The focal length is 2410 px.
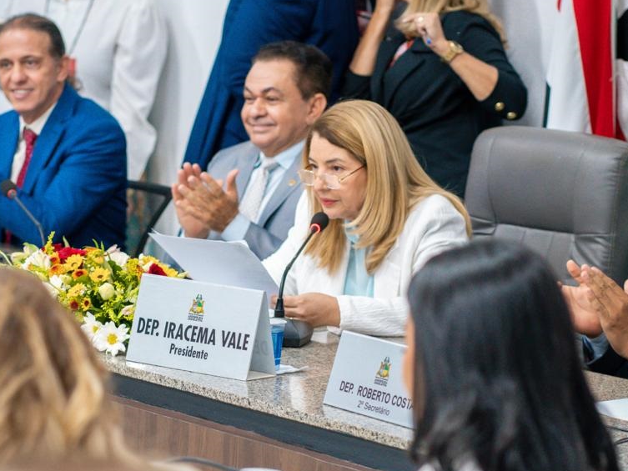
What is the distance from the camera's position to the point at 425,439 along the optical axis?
236 cm

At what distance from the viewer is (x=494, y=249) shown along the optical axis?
8.00ft

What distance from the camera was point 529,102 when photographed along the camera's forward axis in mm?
8048

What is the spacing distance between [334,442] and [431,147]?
349cm

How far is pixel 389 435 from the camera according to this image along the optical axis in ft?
12.6

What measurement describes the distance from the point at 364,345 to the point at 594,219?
2.22 m

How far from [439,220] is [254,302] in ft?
4.48

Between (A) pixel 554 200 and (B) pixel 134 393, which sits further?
(A) pixel 554 200

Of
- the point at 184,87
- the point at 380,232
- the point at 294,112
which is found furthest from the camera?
the point at 184,87

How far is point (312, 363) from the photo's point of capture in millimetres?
4878

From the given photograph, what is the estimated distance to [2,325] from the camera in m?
1.92

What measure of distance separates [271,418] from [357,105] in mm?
1833

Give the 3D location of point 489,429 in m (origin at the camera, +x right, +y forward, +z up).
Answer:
(0.17, 2.31, -0.19)

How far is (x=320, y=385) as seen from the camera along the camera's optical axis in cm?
449

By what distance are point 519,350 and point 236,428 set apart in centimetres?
205

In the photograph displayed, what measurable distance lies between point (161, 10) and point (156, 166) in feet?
2.18

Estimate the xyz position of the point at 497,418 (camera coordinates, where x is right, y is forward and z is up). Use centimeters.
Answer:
(18, 230, -17)

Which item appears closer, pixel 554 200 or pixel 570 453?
pixel 570 453

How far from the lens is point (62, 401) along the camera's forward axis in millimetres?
1921

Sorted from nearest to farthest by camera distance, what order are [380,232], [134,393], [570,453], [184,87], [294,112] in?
[570,453] < [134,393] < [380,232] < [294,112] < [184,87]

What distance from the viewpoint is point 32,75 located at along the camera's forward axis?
7489 millimetres

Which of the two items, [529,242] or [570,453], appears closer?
[570,453]

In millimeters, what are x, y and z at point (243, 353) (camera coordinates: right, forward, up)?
(-131, 4499, -221)
